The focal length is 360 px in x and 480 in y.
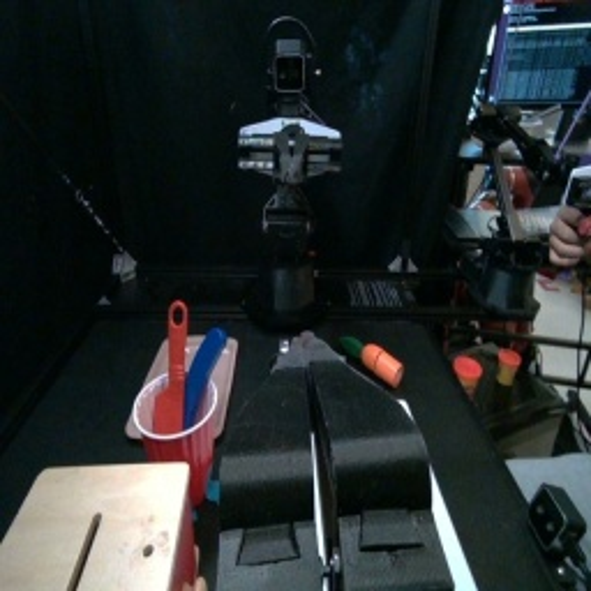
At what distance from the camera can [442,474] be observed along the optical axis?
0.071 meters

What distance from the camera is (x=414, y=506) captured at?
71mm

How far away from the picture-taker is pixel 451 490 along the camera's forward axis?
0.071 m

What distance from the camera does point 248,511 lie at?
0.070 m

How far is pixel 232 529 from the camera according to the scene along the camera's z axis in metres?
0.070

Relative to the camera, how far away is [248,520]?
0.070m
